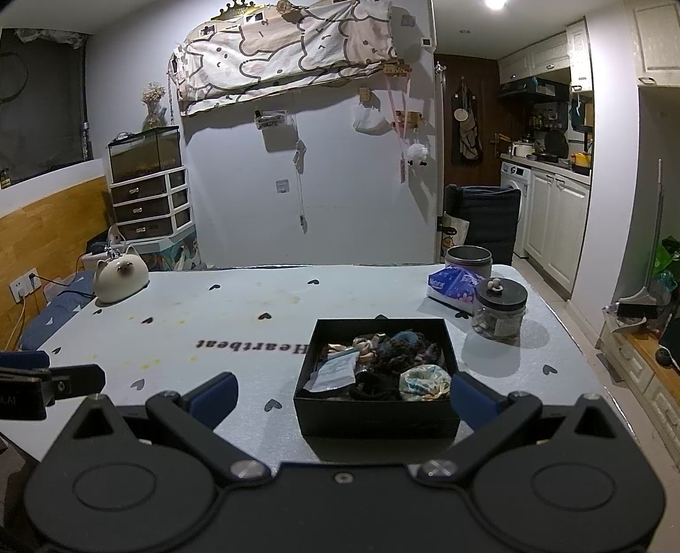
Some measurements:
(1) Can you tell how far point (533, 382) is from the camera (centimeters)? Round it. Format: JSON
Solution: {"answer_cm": 42}
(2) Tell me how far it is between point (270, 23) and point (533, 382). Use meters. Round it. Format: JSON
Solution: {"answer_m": 1.52}
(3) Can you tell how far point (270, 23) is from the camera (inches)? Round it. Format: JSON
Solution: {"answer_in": 42}
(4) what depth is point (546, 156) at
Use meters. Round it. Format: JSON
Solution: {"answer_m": 2.29}
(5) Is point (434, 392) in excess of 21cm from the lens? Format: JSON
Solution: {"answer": true}
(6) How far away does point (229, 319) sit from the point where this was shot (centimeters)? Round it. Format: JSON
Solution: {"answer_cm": 66}
